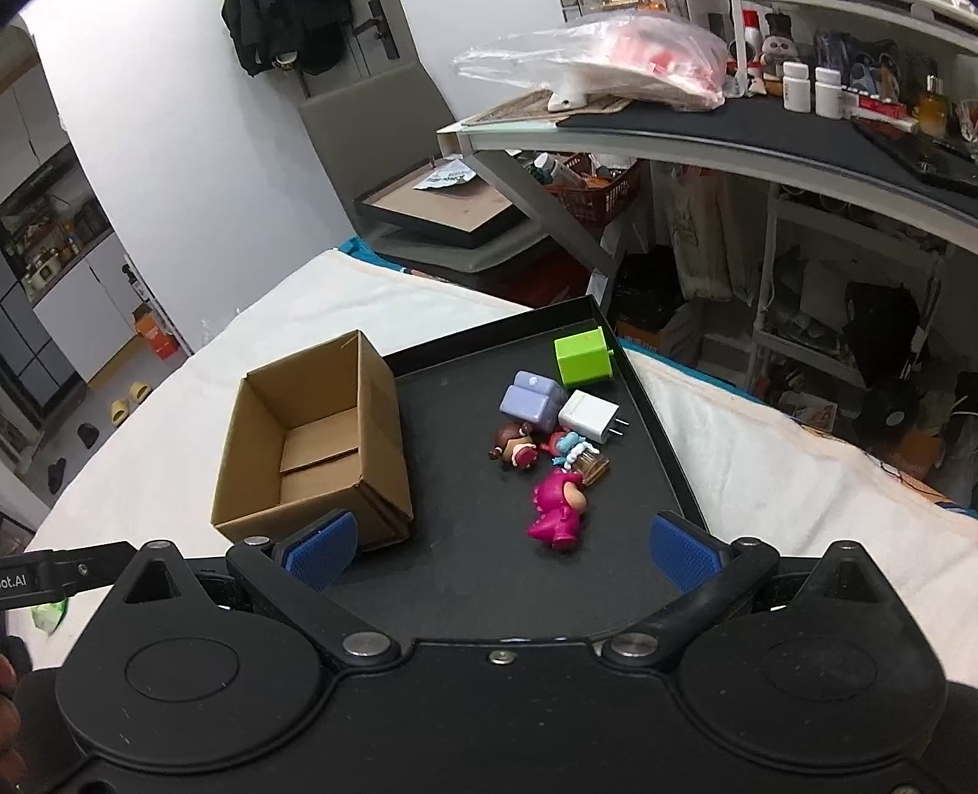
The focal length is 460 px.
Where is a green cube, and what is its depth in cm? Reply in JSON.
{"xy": [584, 356], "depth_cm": 40.6}
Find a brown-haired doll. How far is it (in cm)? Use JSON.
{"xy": [515, 447], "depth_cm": 38.7}
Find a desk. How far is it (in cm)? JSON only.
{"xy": [703, 132], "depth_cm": 30.2}
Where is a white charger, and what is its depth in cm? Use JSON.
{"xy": [590, 417], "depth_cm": 39.1}
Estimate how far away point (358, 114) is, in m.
0.863
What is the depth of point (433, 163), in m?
0.960
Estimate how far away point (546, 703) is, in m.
0.046
